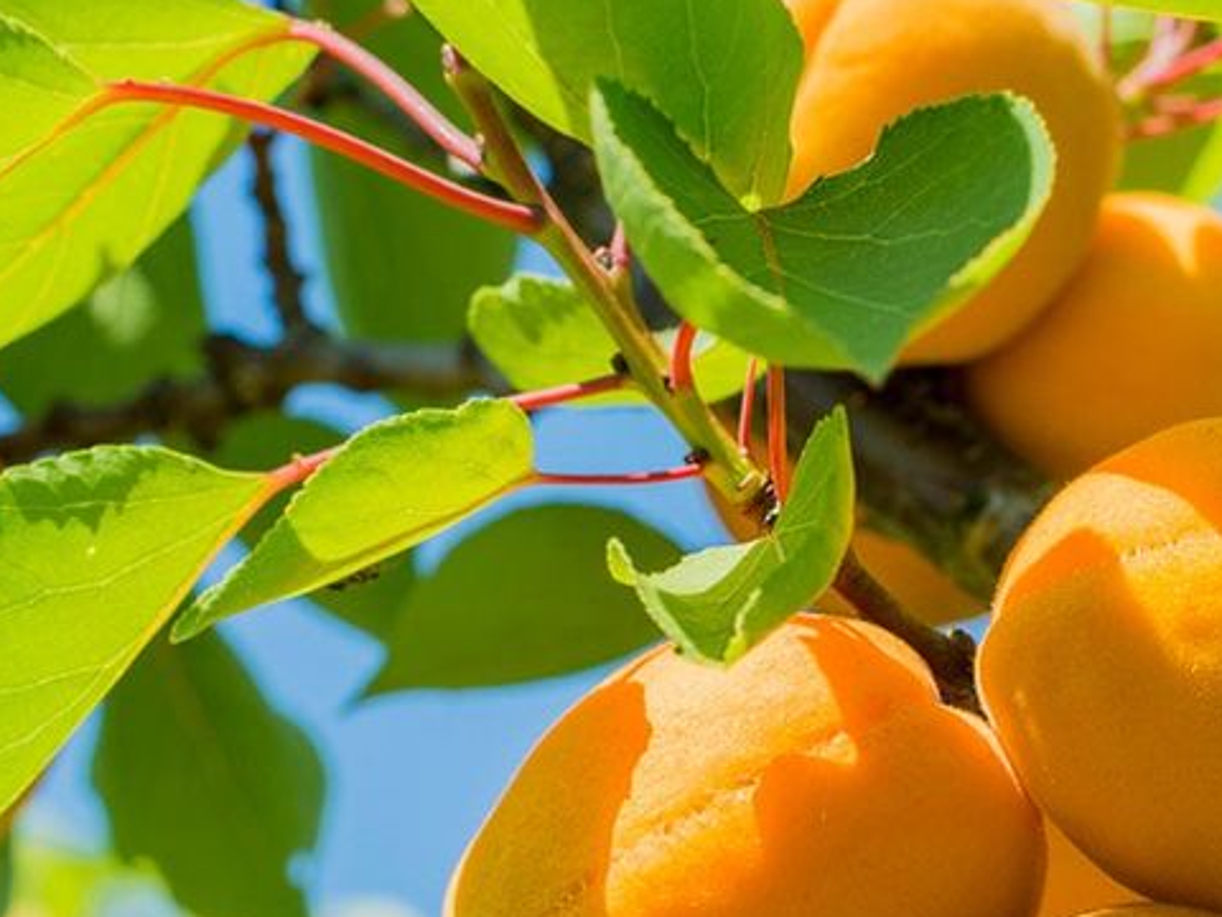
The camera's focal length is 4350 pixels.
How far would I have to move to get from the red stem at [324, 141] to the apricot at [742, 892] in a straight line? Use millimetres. 78mm
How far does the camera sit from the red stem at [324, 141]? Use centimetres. 37.7cm
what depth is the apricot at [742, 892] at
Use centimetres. 35.4cm
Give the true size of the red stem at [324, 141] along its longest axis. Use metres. 0.039m
